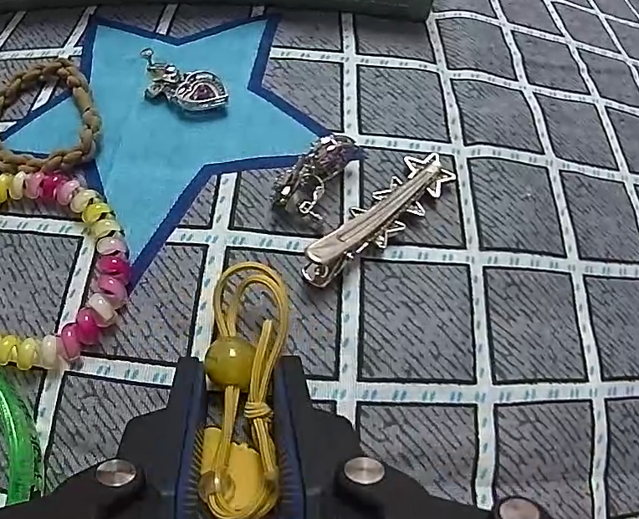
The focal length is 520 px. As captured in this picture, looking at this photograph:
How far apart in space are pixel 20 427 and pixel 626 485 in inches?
6.70

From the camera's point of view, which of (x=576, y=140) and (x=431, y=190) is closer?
(x=431, y=190)

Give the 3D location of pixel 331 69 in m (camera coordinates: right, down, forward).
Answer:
(0.006, -0.073, 0.191)

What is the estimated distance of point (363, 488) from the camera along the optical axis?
7.7 cm

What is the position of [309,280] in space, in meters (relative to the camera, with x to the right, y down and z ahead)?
(-0.003, 0.006, 0.144)

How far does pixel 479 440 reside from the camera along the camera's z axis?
129mm

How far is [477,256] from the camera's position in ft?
0.517

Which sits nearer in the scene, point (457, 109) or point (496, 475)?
point (496, 475)

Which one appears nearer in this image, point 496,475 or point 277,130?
point 496,475

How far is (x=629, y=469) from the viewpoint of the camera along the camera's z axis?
0.421 feet

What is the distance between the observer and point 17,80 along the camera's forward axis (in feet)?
0.554

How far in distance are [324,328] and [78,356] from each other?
67mm

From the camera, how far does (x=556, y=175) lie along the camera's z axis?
0.179 meters

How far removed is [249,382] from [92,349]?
4.6 cm

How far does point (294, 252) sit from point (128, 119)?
7.9 centimetres

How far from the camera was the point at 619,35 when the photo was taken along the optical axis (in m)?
0.242

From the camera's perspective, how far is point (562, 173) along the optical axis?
180 millimetres
